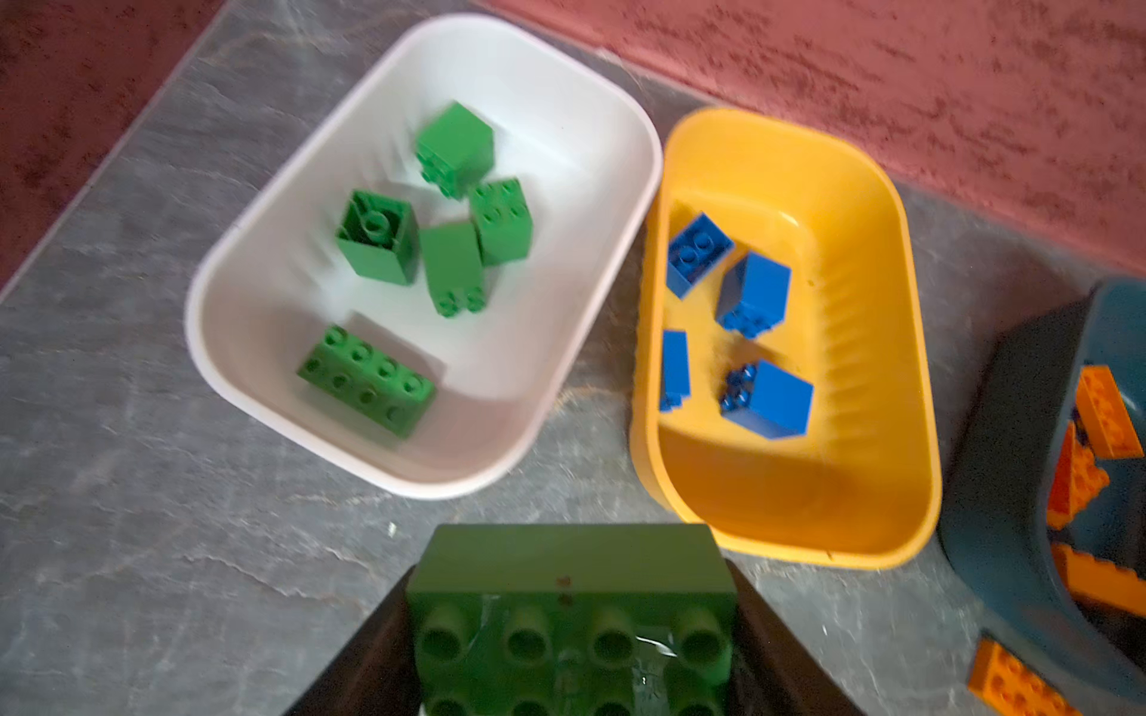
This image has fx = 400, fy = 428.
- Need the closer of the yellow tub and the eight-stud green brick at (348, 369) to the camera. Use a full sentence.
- Of the two, the yellow tub and the eight-stud green brick at (348, 369), the one nearest the camera is the eight-stud green brick.
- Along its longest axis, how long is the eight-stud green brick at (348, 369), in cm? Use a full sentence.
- Judging from the image, the eight-stud green brick at (348, 369) is about 6.7 cm long.
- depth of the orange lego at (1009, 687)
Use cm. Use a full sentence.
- The orange lego at (1009, 687) appears at a camera distance of 24.6 cm.
